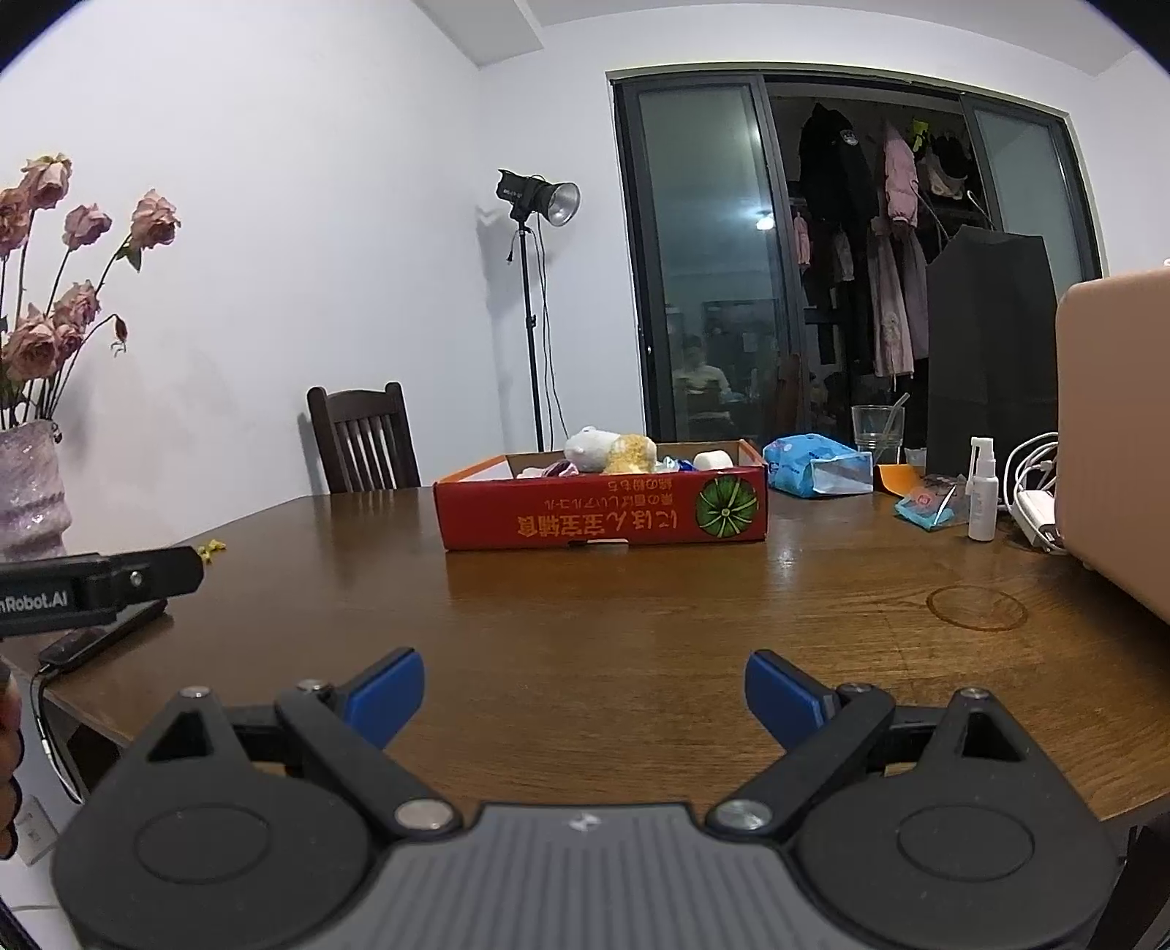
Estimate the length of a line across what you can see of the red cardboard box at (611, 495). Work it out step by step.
Real span ~ 32.1 cm
Edges: (435, 501), (766, 490)
Span in pixels = sqrt((766 - 435)**2 + (501 - 490)**2) = 331 px
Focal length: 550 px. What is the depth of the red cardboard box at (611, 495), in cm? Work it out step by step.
Distance = focal length * real span / span in pixels = 550 * 32.1 / 331 = 53.3 cm
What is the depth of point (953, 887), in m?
0.035
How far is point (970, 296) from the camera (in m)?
0.462
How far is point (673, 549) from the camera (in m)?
0.490
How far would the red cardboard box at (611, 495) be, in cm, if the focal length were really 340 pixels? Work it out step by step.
Distance = focal length * real span / span in pixels = 340 * 32.1 / 331 = 33.0 cm
